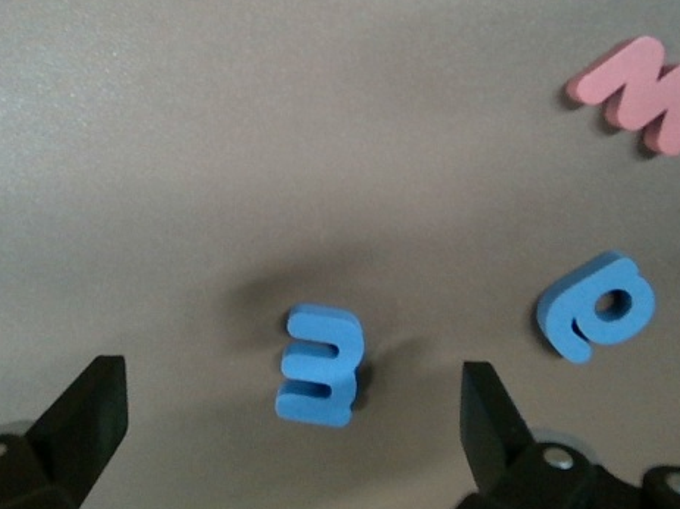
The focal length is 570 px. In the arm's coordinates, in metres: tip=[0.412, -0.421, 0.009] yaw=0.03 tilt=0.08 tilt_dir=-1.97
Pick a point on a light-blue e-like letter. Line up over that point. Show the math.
Light-blue e-like letter: pixel (323, 367)
Spot straight below the gripper: (298, 369)
Gap right in the image ≈ 0.008 m
Gap up in the image ≈ 0.001 m
Image right, in the arm's axes = (cos(yaw), sin(yaw)) = (cos(0.03), sin(0.03)) = (1.000, 0.030)
Image up, in the arm's axes = (-sin(yaw), cos(yaw)) = (-0.030, 1.000)
Move = gap right · image right + gap up · image up = 0.008 · (1.000, 0.030) + 0.001 · (-0.030, 1.000) = (0.008, 0.001) m
Goal = tip + move = (0.412, -0.421) + (0.008, 0.001) = (0.420, -0.420) m
Length of the move = √(0.008² + 0.001²) = 0.008 m
Lined up already (within 0.02 m)? 0.008 < 0.02, so yes
